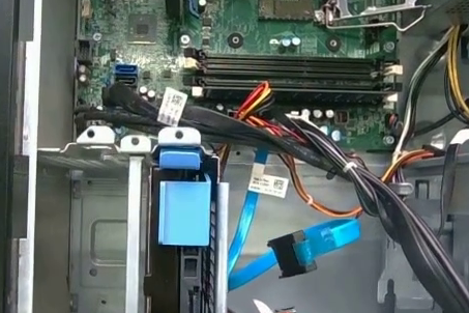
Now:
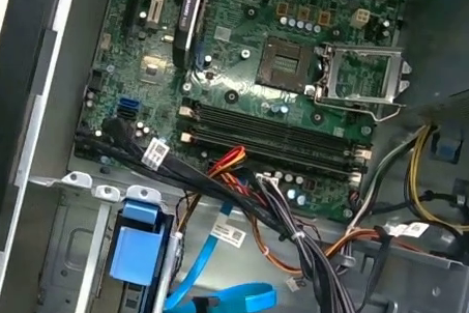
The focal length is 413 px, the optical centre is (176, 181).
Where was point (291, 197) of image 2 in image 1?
[325, 133]
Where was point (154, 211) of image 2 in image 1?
[196, 154]
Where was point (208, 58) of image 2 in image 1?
[202, 2]
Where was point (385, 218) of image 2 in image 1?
[429, 137]
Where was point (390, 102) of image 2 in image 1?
[412, 5]
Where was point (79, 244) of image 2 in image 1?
[102, 237]
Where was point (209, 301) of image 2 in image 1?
[294, 236]
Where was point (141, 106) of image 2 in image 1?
[139, 69]
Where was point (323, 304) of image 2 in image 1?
[399, 235]
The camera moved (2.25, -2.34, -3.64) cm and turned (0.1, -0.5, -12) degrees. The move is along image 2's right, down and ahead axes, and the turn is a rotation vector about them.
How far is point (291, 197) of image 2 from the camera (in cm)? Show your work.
Same point in image 1: (325, 133)
Lens distortion: small
Corrected for the turn = (325, 133) rotated by (-0.1, 0.5, 12) degrees = (336, 166)
Shift in x = 336 − 291 = 45 px
Pixels from centre = 336 − 176 = 160 px
Depth = (focal length × move right − pixels from centre × move ahead) ÷ shift = (413 × 2.25 − 160 × (-3.64)) ÷ 45 = (929.25 − (-582.4)) ÷ 45 = 1511.65 ÷ 45 = 33.6 cm
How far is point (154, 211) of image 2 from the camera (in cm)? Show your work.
Same point in image 1: (196, 154)
Lens distortion: small
Corrected for the turn = (196, 154) rotated by (-0.1, 0.5, 12) degrees = (205, 160)
Shift in x = 205 − 154 = 51 px
Pixels from centre = 205 − 176 = 29 px
Depth = (focal length × move right − pixels from centre × move ahead) ÷ shift = (413 × 2.25 − 29 × (-3.64)) ÷ 51 = (929.25 − (-105.56)) ÷ 51 = 1034.81 ÷ 51 = 20.3 cm
